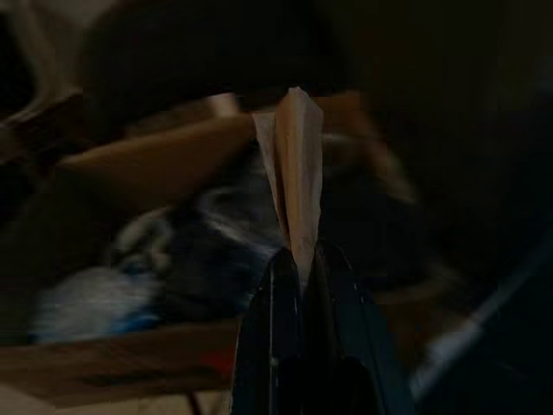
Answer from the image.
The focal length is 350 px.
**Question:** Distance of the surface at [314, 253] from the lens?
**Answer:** Roughly 9.8 centimeters.

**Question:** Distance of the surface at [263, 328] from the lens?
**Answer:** Roughly 7.3 centimeters.

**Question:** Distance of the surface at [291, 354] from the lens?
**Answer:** Roughly 6.6 centimeters.

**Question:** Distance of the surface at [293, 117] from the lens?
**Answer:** Roughly 11.0 centimeters.

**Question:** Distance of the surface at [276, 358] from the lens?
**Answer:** Roughly 6.6 centimeters.

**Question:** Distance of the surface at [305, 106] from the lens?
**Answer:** Roughly 11.0 centimeters.

